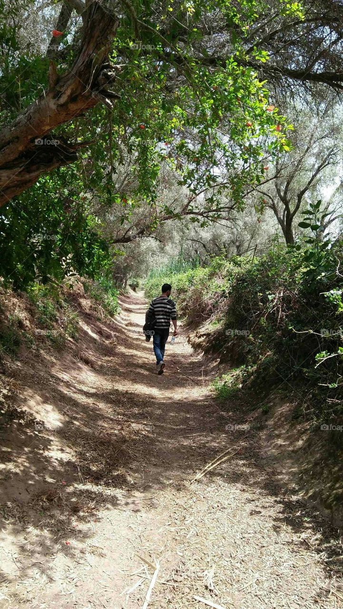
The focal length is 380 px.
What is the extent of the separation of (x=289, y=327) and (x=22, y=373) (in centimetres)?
375

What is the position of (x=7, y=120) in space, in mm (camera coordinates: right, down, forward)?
(-1780, -2000, 4156)

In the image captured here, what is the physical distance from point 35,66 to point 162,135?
2562mm

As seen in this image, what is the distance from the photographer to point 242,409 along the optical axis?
6.13m

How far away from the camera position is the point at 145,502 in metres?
3.63

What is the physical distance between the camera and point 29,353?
6.38 metres

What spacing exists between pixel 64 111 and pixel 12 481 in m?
3.13

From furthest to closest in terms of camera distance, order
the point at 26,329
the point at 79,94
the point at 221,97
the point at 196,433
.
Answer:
1. the point at 26,329
2. the point at 196,433
3. the point at 221,97
4. the point at 79,94

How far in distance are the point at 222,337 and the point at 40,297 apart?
4.37 m

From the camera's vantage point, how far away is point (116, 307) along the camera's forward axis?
1819cm

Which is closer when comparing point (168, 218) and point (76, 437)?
point (76, 437)

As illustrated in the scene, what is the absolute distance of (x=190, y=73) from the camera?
11.1 ft

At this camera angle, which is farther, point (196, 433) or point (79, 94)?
point (196, 433)

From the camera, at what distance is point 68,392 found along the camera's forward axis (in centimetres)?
616

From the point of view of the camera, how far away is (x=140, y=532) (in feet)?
10.5

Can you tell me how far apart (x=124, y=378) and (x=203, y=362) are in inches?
90.7

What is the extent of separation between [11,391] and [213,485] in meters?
2.58

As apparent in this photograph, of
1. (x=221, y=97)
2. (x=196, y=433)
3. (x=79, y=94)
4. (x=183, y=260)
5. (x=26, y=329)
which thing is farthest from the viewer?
(x=183, y=260)

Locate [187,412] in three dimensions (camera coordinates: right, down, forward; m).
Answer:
(0.27, 1.84, 6.52)

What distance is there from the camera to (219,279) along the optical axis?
12.1 meters

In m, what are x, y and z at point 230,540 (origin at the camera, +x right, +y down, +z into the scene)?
(0.48, 1.93, 3.14)

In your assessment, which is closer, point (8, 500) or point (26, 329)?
point (8, 500)

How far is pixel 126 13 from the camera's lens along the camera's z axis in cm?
299
